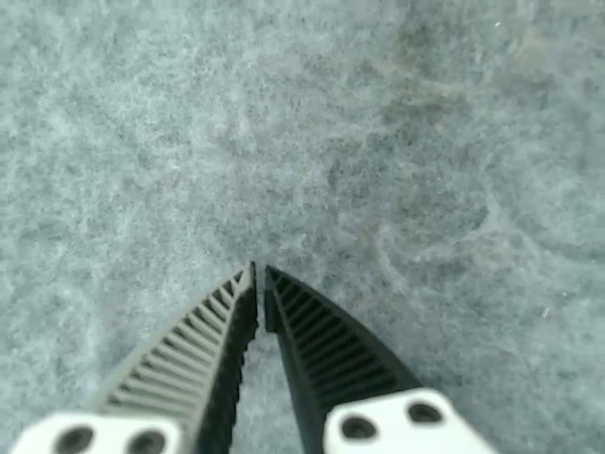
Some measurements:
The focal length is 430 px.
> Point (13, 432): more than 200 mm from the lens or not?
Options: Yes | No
No
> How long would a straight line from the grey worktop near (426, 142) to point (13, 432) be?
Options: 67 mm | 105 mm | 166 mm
166 mm
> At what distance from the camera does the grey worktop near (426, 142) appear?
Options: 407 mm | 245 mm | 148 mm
148 mm
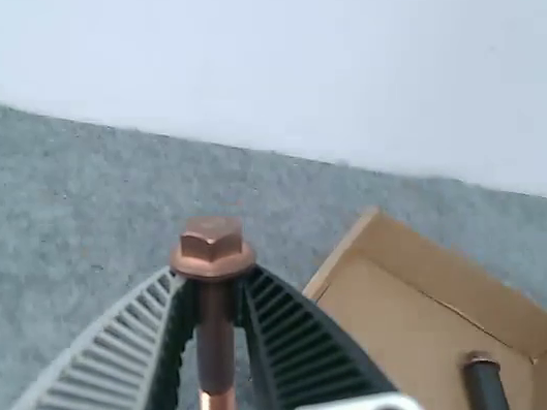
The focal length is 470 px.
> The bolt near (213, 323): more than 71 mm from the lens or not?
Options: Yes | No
Yes
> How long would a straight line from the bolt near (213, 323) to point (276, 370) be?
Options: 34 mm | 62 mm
34 mm
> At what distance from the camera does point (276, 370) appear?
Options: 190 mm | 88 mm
88 mm
